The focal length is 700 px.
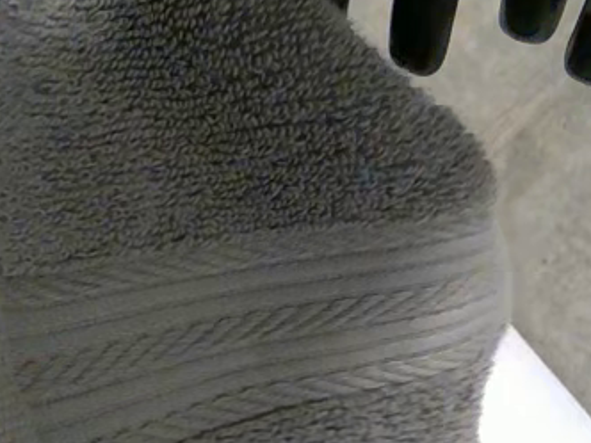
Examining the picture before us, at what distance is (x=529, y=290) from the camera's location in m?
0.599

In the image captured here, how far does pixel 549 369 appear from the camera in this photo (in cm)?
58.5

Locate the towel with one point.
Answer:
[235,265]

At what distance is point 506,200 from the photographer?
24.21 inches

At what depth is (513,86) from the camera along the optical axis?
2.034ft

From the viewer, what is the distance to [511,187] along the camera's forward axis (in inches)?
24.15

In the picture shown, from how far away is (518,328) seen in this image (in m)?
0.600
